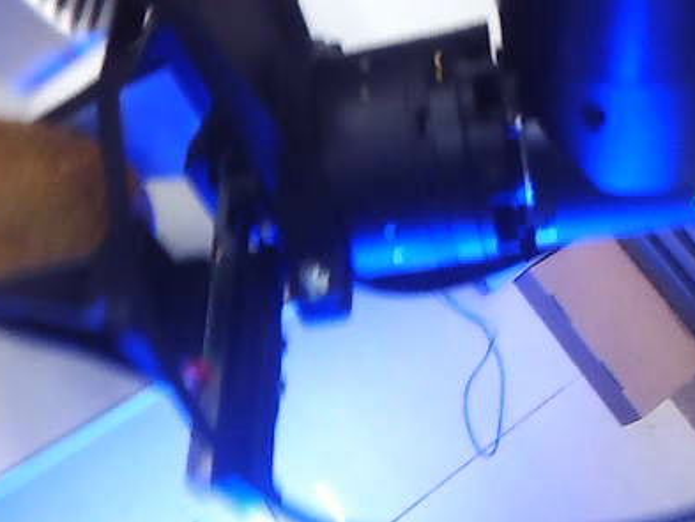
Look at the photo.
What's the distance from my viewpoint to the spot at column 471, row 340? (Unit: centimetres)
116.6 centimetres

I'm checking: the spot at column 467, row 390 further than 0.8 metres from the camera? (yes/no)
Yes

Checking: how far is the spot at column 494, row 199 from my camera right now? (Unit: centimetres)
17.8 centimetres

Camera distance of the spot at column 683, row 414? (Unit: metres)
1.217 metres

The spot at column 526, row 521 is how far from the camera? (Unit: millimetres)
1076 millimetres

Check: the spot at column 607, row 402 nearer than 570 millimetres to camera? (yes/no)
No

